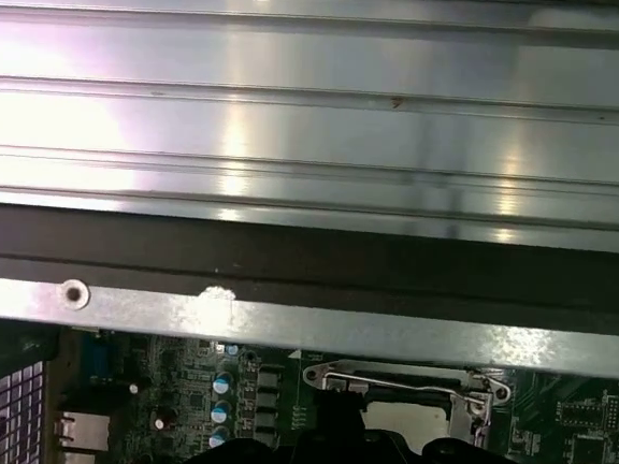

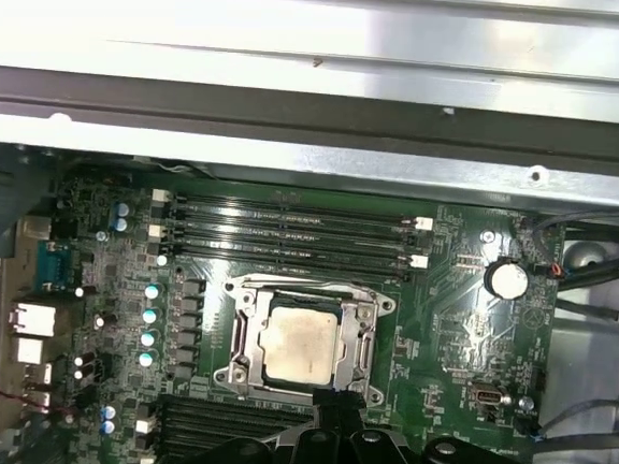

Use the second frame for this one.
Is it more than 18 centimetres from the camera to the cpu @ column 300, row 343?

Yes.

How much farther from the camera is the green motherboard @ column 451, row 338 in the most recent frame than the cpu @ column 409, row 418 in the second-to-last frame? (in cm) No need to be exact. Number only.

5

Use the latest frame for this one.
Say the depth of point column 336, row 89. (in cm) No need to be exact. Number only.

28

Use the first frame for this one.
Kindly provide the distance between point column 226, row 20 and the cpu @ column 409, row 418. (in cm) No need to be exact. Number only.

23

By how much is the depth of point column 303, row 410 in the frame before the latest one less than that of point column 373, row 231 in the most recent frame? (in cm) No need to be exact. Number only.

3

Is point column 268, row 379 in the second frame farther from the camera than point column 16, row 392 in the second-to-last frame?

Yes.

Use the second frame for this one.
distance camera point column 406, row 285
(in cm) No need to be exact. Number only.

25

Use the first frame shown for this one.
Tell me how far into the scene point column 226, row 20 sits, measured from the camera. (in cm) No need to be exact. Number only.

24

